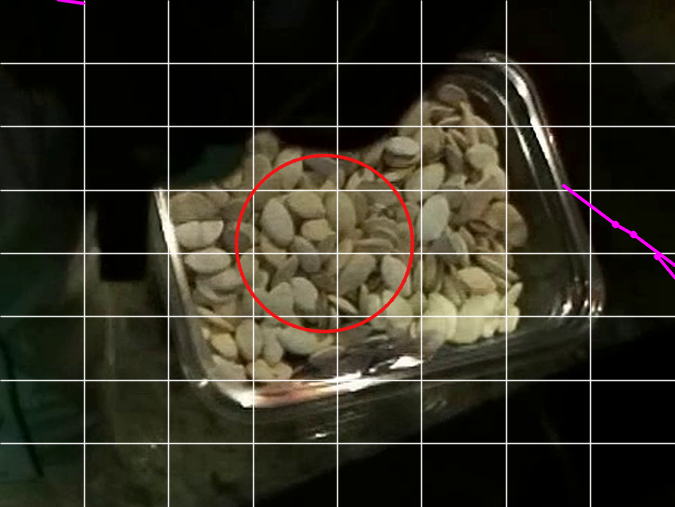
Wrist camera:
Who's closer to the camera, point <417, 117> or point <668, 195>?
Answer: Point <417, 117>
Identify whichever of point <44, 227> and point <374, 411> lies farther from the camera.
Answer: Point <374, 411>
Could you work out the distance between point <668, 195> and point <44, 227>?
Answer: About 0.501m
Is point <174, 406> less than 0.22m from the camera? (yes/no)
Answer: No
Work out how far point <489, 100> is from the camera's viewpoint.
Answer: About 0.511m
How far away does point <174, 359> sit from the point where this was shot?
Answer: About 0.470m
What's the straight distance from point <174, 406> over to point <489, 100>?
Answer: About 0.196m
